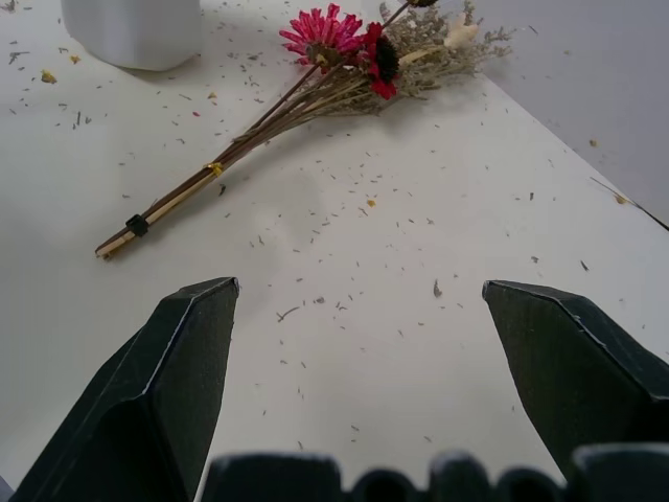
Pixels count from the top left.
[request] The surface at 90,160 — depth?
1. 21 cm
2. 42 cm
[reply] 1
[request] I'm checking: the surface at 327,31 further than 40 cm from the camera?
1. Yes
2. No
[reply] 2
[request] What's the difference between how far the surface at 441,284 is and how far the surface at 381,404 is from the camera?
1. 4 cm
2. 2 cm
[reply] 1
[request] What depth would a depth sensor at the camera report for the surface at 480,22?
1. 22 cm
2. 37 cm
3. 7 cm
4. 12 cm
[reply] 2
